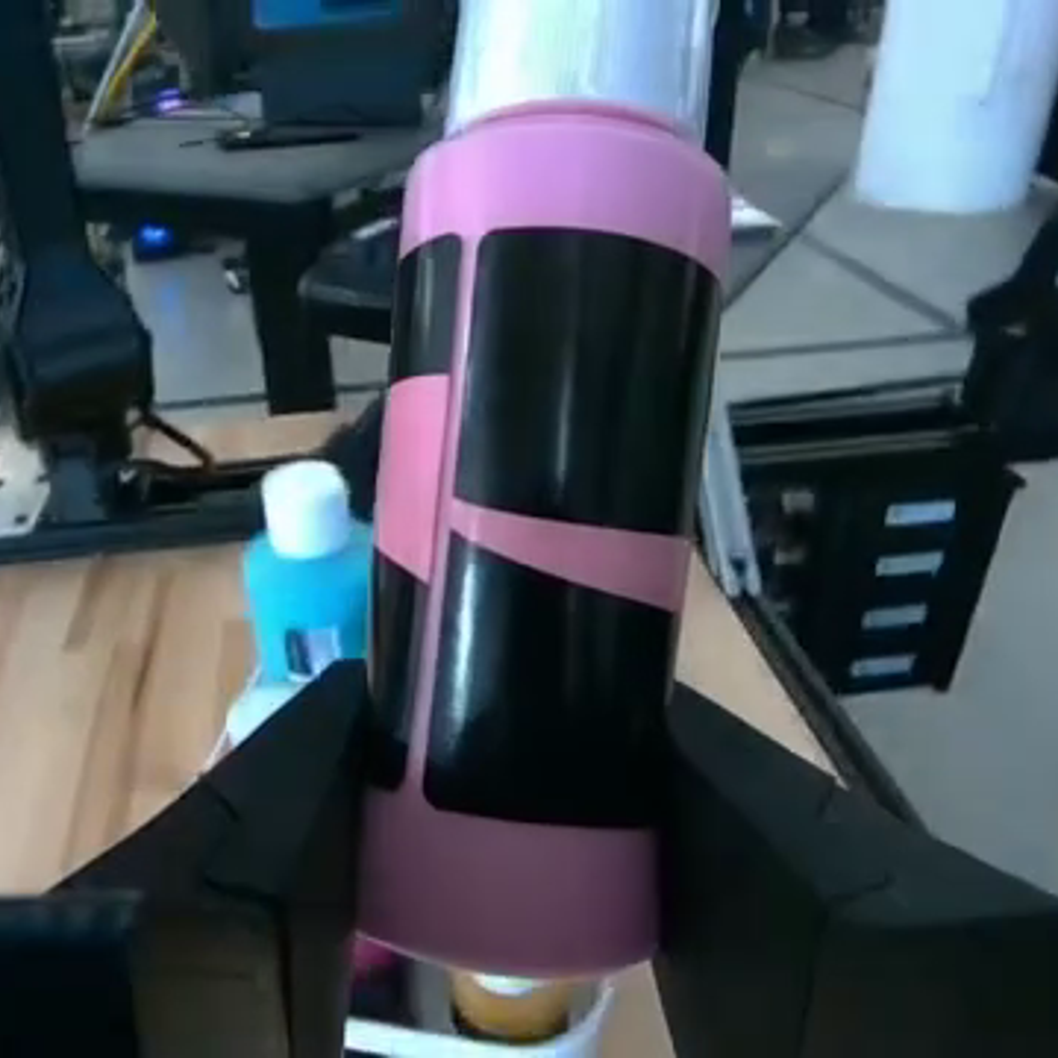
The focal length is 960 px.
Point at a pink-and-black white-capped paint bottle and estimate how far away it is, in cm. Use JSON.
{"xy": [571, 195], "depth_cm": 8.4}
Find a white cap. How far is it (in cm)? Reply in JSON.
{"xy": [304, 486], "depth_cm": 30.5}
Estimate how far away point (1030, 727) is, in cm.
154.6
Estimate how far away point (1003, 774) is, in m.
1.468
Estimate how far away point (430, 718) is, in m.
0.085
